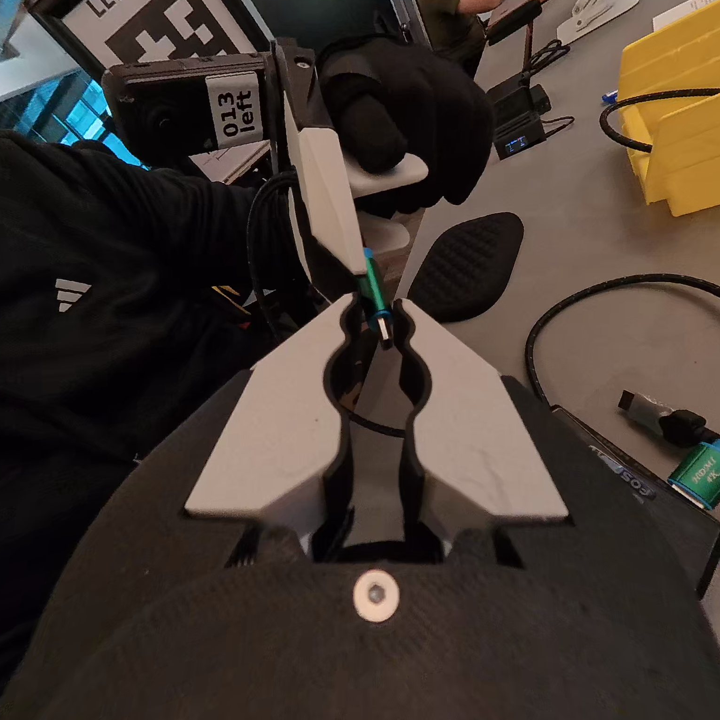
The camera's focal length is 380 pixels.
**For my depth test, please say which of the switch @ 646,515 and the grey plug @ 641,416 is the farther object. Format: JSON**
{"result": "grey plug"}

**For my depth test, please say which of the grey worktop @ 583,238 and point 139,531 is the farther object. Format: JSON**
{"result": "grey worktop @ 583,238"}

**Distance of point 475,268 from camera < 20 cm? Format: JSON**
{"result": false}

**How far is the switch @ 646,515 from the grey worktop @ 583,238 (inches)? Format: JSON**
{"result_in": 16.0}

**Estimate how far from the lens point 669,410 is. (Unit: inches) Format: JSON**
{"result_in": 8.8}

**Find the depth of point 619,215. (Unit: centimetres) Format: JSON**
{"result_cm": 37.6}

